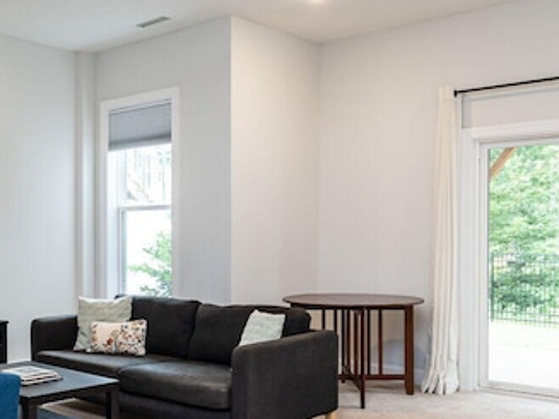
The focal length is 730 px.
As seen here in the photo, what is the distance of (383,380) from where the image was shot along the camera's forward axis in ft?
19.2

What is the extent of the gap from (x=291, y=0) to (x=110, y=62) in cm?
206

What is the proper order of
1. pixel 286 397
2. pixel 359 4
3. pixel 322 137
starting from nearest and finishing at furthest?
pixel 286 397
pixel 359 4
pixel 322 137

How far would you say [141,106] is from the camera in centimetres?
656

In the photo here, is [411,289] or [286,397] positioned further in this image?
[411,289]

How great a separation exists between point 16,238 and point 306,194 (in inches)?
103

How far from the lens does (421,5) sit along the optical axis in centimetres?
582

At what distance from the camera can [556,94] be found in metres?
5.57

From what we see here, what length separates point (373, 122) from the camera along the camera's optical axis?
21.2 feet

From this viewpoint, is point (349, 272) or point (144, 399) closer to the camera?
point (144, 399)

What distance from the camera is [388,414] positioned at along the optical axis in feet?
16.5

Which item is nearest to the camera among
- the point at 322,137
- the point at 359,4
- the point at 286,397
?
the point at 286,397

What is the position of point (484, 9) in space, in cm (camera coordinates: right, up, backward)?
(157, 152, -592)

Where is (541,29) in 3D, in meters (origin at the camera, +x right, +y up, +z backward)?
(1.91, 1.30, -5.65)

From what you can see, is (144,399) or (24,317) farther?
(24,317)

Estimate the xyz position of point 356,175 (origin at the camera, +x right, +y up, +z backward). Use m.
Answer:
(0.67, 0.29, -6.53)

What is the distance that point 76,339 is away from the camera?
528 centimetres

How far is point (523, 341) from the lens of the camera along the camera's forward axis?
584cm

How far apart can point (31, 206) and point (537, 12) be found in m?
4.40

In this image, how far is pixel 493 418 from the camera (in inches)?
196

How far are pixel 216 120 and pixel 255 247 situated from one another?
107 centimetres

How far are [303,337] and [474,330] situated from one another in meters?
2.21

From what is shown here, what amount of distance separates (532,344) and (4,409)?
171 inches
